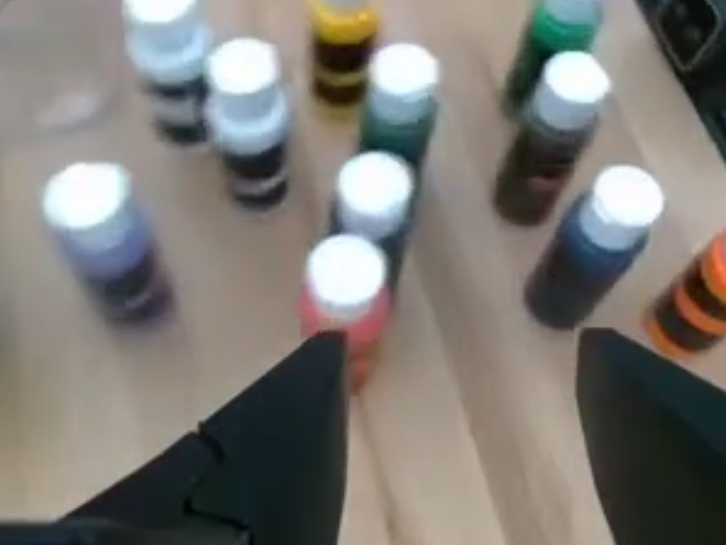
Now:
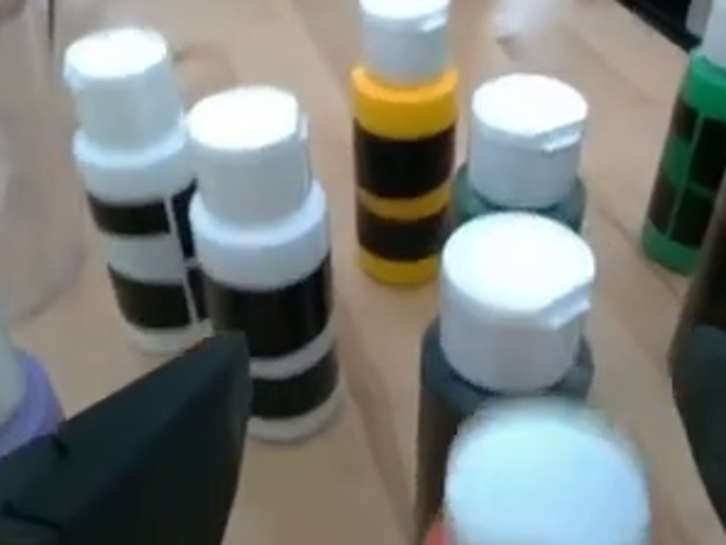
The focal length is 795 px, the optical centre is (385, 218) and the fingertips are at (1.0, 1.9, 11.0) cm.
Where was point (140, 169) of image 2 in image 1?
[171, 69]
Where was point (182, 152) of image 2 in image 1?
[197, 60]
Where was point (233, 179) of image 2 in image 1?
[232, 101]
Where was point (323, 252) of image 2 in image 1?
[284, 132]
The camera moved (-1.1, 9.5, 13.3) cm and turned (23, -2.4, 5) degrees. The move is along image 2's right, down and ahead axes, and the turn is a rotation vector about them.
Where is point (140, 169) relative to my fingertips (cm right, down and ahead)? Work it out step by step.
Match in image 1: (171, 69)
Lens distortion: small
Without the rotation = (171, 69) rotated by (-23, 2.4, -5) degrees = (207, 410)
Disparity in y = 410 - 169 = 241 px
Pixels from centre = 410 - 218 = 192 px
Depth = (focal length × move down - pixels from centre × move ahead) / disparity = (795 × 9.5 - 192 × 13.3) / 241 = (7552.5 - 2553.6) / 241 = 4998.9 / 241 = 20.7 cm
Right of the camera = (x - centre x) × depth / focal length = (140 - 385) × 20.7 / 795 = -6.4 cm
Down from the camera = (y - centre y) × depth / focal length = (169 - 218) × 20.7 / 795 = -1.3 cm
Offset = (right, down, depth) - fingertips = (-6.4, -1.3, 20.7) - (1.0, 1.9, 11.0) = (-7.4, -3.2, 9.7) cm
Between the fingers? no
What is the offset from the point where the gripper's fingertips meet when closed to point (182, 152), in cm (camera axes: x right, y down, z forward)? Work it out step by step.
Match in image 1: (197, 60)
Lens distortion: small
Without the rotation = (197, 60) rotated by (-23, 2.4, -5) degrees = (232, 399)
Disparity in y = 399 - 152 = 247 px
Pixels from centre = 399 - 218 = 181 px
Depth = (focal length × move down - pixels from centre × move ahead) / disparity = (795 × 9.5 - 181 × 13.3) / 247 = (7552.5 - 2407.3) / 247 = 5145.2 / 247 = 20.8 cm
Right of the camera = (x - centre x) × depth / focal length = (182 - 385) × 20.8 / 795 = -5.3 cm
Down from the camera = (y - centre y) × depth / focal length = (152 - 218) × 20.8 / 795 = -1.7 cm
Offset = (right, down, depth) - fingertips = (-5.3, -1.7, 20.8) - (1.0, 1.9, 11.0) = (-6.3, -3.6, 9.8) cm
Between the fingers? no
